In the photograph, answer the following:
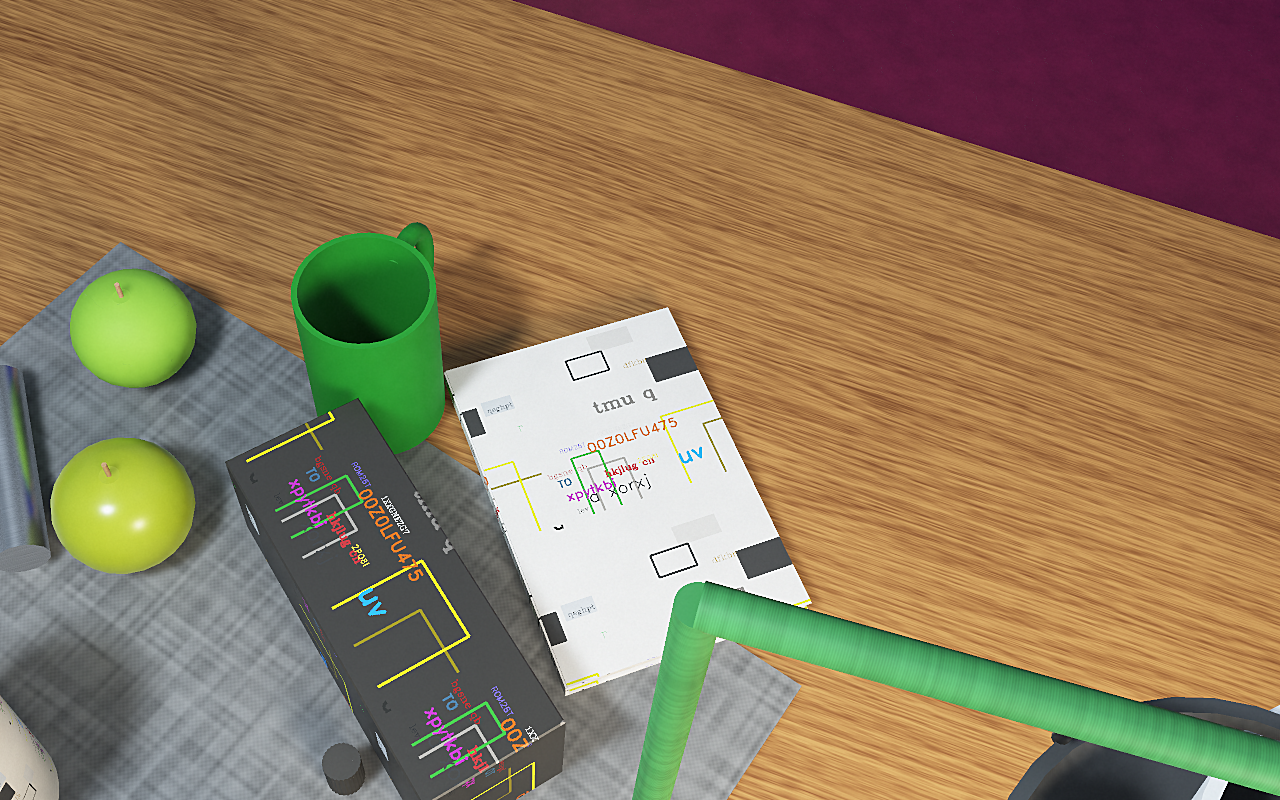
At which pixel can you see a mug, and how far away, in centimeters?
(372, 308), 79.3 centimeters

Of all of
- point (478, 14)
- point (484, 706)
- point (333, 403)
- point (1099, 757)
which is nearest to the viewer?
point (1099, 757)

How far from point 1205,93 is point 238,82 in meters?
1.789

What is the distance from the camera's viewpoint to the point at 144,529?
708mm

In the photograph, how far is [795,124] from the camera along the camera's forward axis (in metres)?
0.944

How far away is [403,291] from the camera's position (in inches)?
30.50

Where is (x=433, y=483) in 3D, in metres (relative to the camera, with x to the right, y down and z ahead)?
(-0.110, 0.044, 0.788)

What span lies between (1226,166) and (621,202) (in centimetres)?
160.2

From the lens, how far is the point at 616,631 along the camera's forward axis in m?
0.739

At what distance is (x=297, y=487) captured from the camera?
702mm

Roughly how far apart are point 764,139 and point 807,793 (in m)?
0.418

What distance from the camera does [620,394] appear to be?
2.666 feet

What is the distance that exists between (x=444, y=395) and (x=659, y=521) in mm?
139

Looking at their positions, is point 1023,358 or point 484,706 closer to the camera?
point 484,706

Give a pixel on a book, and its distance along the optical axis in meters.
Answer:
[615, 490], 0.781 meters

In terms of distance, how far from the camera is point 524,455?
2.587 feet

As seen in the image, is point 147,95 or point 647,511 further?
point 147,95

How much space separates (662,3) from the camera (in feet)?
7.595

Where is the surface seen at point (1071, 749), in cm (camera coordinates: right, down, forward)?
(7.9, 6.4, 26.9)
